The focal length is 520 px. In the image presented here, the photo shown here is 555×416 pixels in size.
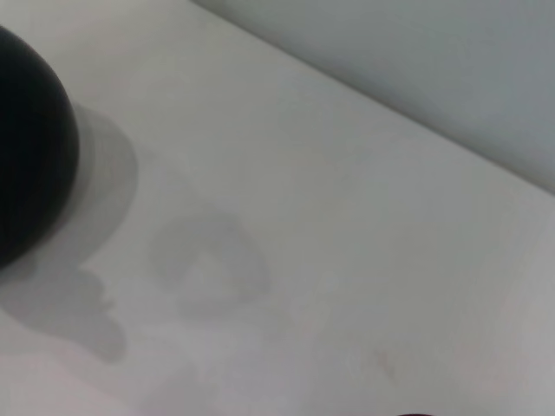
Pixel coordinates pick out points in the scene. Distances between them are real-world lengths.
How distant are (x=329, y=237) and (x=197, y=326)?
0.072m

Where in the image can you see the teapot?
(31, 147)

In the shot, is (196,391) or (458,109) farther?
(458,109)

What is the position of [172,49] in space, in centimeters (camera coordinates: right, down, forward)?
(-6.8, -9.8, 32.4)

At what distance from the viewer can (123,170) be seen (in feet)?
0.871

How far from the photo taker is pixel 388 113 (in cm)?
29.6

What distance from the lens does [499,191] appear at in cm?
26.5

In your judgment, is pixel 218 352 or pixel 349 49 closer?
pixel 218 352

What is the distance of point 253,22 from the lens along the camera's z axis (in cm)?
33.9

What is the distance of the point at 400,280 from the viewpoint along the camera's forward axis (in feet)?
0.763

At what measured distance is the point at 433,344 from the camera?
0.217m

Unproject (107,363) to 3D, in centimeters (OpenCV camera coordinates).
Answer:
(-6.9, 6.1, 20.8)

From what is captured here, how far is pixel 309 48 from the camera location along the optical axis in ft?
1.061

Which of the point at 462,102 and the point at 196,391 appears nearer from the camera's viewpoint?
the point at 196,391

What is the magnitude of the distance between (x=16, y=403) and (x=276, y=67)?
220mm

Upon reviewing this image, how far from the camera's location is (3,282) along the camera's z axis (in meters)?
0.227

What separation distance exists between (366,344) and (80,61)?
233mm

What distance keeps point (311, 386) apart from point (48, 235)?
0.449 feet
